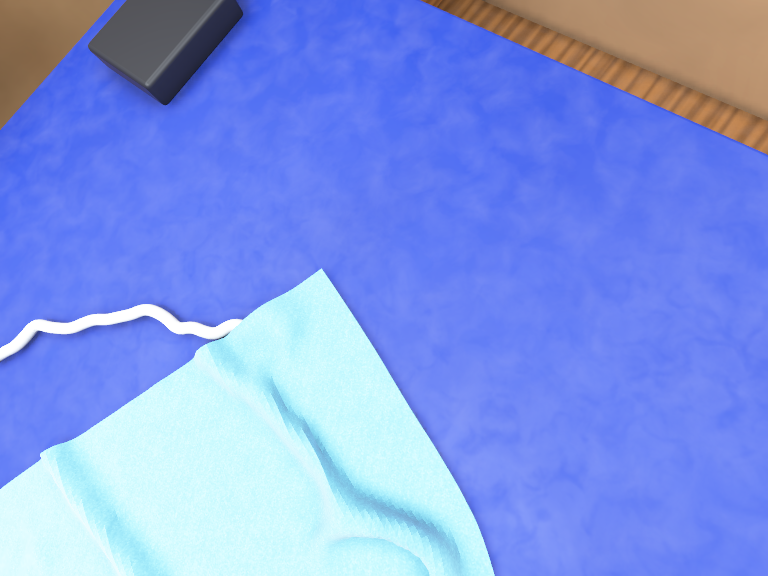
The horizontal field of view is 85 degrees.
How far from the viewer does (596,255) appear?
0.482m

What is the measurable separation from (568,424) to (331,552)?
0.953 feet

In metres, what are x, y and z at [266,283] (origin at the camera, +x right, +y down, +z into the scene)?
(-0.155, -0.006, 0.552)

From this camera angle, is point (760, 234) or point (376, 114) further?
point (376, 114)

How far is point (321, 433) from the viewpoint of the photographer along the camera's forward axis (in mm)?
487

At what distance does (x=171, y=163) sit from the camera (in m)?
0.629

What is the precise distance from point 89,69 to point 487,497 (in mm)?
893

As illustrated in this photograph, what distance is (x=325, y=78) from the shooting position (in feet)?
2.013

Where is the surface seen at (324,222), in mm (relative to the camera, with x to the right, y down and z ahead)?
(-79, -87, 557)

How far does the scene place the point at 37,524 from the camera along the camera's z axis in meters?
0.526

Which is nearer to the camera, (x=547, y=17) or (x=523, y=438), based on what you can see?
(x=523, y=438)

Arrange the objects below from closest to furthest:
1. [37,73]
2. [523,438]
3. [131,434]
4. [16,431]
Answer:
[523,438], [131,434], [16,431], [37,73]

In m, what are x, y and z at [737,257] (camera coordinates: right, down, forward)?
(0.384, -0.033, 0.454)

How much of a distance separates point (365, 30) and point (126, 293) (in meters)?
0.516

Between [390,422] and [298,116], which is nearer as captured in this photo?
[390,422]

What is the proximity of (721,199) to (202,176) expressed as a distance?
0.666 metres

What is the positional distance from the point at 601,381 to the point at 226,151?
22.83 inches

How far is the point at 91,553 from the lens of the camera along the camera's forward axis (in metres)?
0.505

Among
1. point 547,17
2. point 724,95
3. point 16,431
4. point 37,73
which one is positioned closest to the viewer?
point 16,431

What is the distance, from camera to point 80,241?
626 mm

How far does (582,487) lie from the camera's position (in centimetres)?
42.9

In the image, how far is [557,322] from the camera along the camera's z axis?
0.472 m

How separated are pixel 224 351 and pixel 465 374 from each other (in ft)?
0.978
